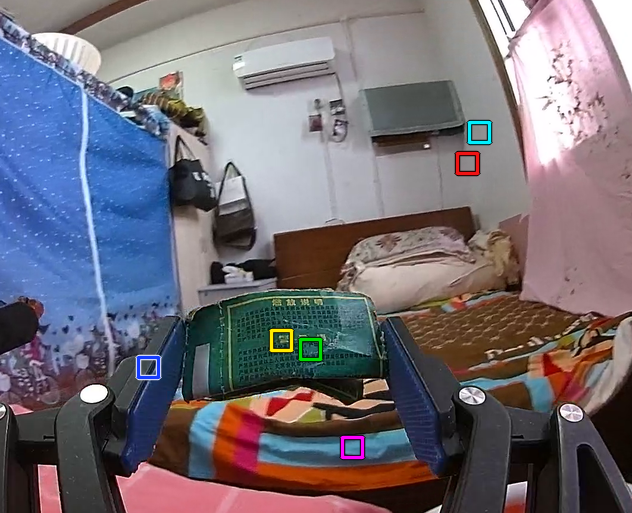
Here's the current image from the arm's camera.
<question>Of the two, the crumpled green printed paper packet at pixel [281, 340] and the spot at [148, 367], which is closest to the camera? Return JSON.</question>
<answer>{"value": "spot at [148, 367]"}</answer>
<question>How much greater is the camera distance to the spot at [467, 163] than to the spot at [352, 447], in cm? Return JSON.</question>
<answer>{"value_cm": 195.4}</answer>
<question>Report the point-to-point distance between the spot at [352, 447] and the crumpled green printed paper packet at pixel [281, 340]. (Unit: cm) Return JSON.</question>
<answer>{"value_cm": 52.7}</answer>
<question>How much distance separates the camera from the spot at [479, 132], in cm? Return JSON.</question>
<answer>{"value_cm": 214.9}</answer>
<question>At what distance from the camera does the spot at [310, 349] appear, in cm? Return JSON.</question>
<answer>{"value_cm": 10.4}</answer>
